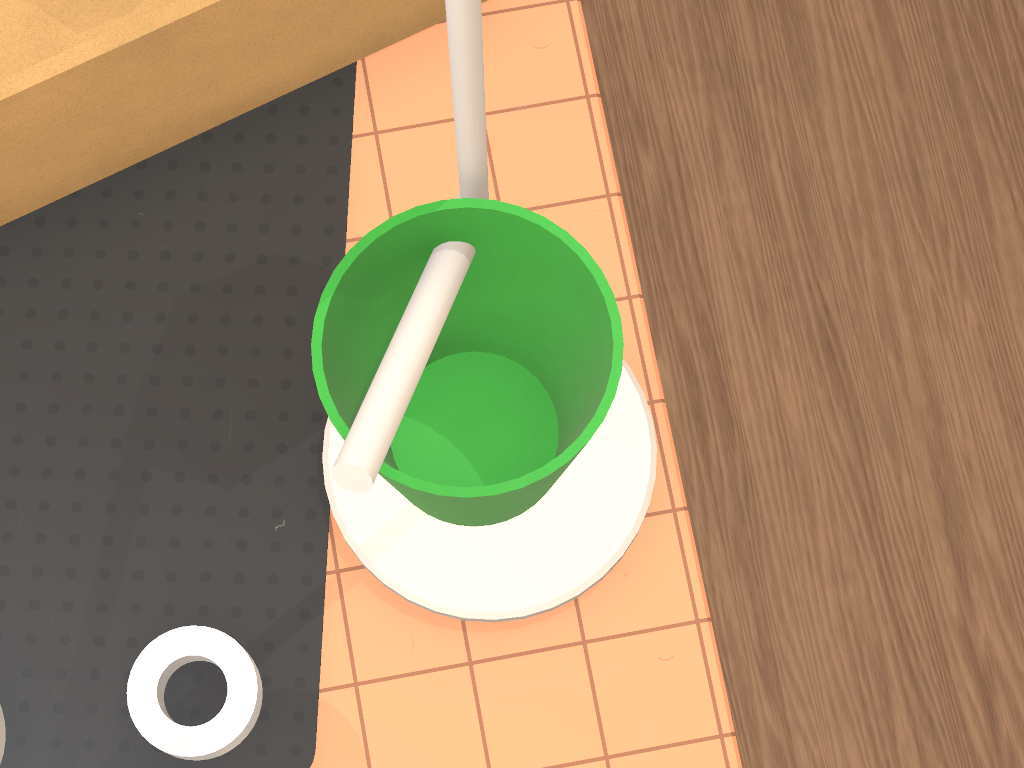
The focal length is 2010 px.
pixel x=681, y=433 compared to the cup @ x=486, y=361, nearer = the cup @ x=486, y=361
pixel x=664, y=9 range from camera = 2012 mm
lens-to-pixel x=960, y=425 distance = 1898 mm
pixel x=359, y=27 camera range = 976 mm
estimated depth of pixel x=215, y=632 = 914 mm
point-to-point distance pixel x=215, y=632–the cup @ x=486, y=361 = 292 mm
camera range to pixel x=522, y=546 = 929 mm
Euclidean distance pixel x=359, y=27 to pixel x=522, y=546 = 265 mm
